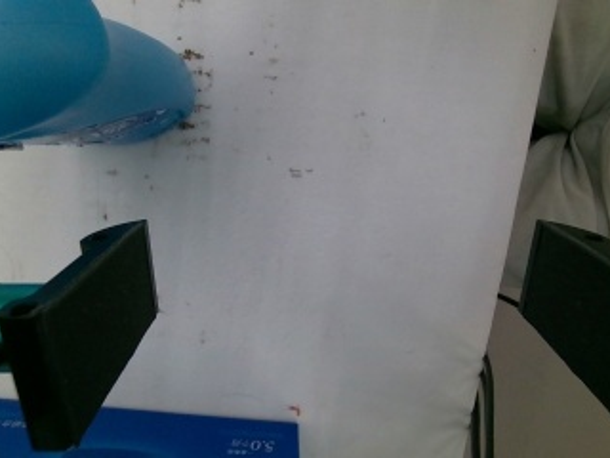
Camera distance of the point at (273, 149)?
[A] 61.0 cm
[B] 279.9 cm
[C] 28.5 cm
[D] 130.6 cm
C
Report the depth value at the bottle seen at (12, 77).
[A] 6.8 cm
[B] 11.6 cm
B
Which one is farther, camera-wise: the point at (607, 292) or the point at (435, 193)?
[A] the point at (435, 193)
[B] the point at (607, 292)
A
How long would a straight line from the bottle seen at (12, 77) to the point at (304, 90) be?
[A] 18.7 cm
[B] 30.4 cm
A
